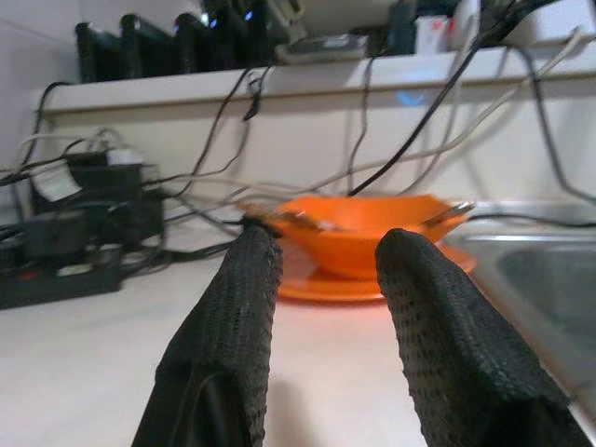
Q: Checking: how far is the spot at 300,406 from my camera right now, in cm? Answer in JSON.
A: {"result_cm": 18.9}
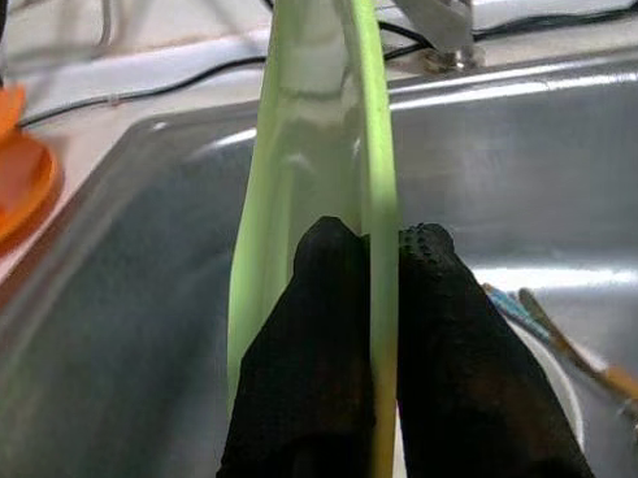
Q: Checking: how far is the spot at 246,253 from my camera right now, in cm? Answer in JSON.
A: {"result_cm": 22.1}
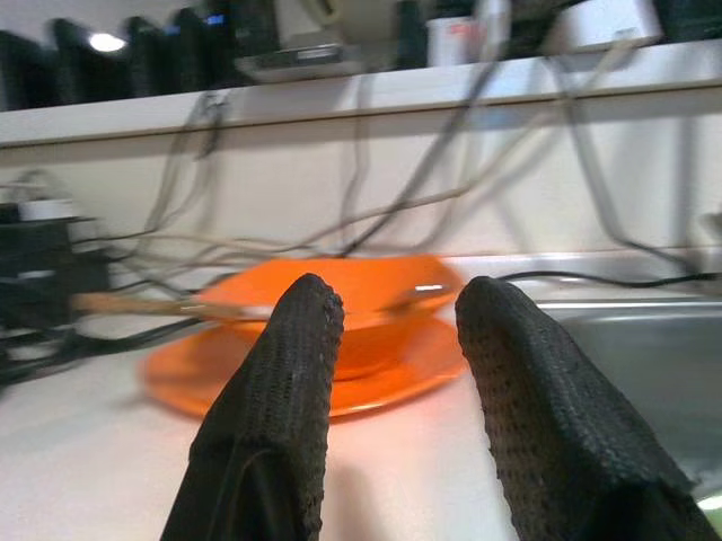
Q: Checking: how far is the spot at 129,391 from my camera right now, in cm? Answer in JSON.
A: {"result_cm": 32.4}
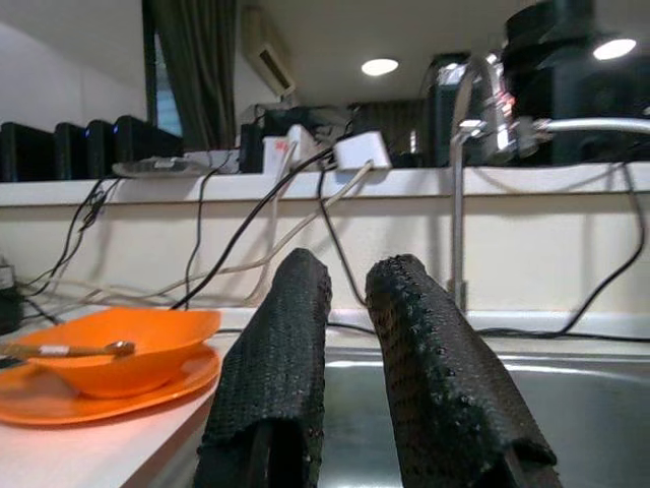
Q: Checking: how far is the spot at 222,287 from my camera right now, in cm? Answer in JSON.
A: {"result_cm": 64.3}
